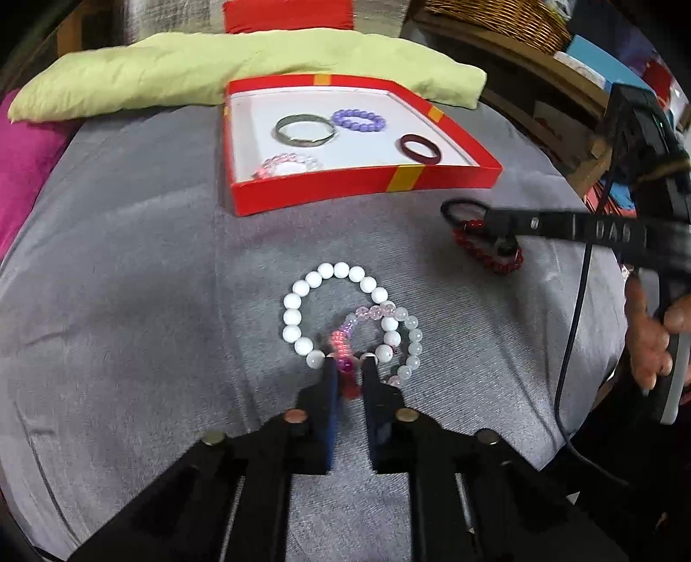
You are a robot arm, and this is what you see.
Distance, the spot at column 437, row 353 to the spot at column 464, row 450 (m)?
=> 0.087
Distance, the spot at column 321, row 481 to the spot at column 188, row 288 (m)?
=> 0.131
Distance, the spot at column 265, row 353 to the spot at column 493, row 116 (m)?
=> 0.651
